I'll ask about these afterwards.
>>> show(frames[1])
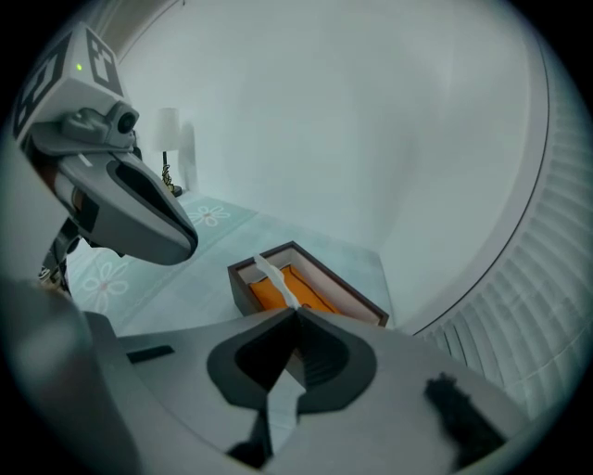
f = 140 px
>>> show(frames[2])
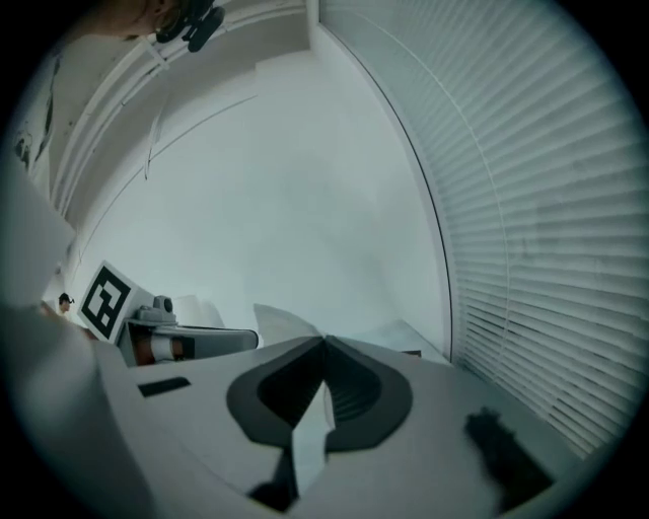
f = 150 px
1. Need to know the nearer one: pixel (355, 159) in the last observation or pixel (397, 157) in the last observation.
pixel (397, 157) in the last observation
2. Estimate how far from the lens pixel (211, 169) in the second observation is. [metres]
0.617 meters
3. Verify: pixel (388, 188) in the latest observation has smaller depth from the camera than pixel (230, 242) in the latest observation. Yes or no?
yes
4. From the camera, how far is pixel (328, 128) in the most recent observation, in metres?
0.613 meters
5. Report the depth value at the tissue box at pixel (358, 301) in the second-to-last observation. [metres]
0.194 meters
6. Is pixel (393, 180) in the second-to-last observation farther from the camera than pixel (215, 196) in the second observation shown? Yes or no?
no
